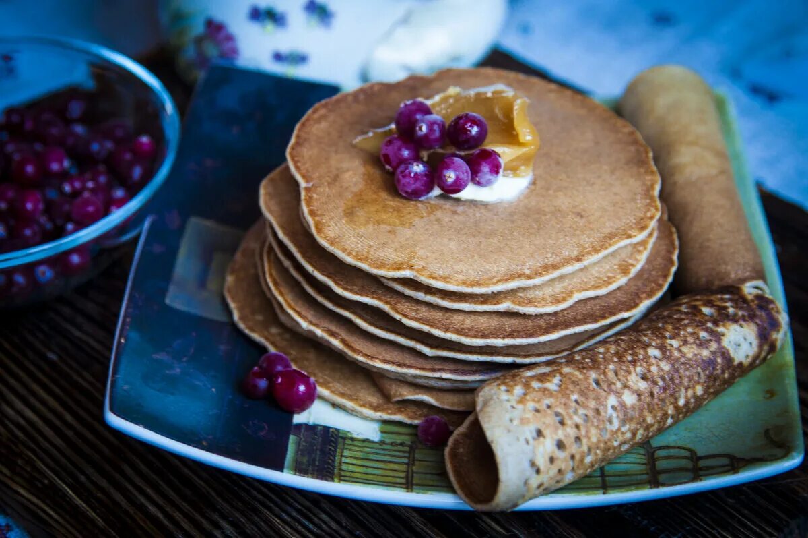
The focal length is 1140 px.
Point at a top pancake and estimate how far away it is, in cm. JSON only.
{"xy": [468, 233], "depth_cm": 39.3}
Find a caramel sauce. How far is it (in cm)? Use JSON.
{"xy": [497, 117], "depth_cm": 40.9}
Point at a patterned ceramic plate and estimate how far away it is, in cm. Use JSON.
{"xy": [332, 441], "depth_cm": 38.8}
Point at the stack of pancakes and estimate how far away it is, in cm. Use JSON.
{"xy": [448, 256], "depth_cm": 38.3}
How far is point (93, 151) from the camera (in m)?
0.466
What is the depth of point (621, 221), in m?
0.404
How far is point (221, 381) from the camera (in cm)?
40.4
